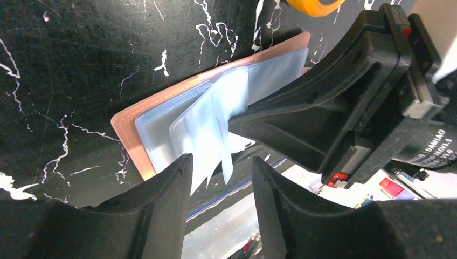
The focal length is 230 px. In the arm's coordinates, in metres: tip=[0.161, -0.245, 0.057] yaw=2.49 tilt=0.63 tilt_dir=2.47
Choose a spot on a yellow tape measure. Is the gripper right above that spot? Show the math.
Yellow tape measure: pixel (319, 12)
Where the gripper would land: (192, 126)
Offset right in the image: about 0.089 m
Offset up in the image: about 0.063 m
Image right, in the arm's axes = (cos(yaw), sin(yaw)) = (cos(2.49), sin(2.49)) = (-0.795, 0.606)
Image up, in the arm's axes = (-sin(yaw), cos(yaw)) = (-0.606, -0.795)
Move = offset right * image right + offset up * image up = 0.089 * (-0.795, 0.606) + 0.063 * (-0.606, -0.795) = (-0.109, 0.004) m
Goal = tip + move = (0.161, -0.245) + (-0.109, 0.004) = (0.052, -0.241) m
Distance to move = sqrt((-0.109)^2 + 0.004^2) = 0.109 m
Lined up (within 0.02 m)? 0.109 >= 0.02, so no
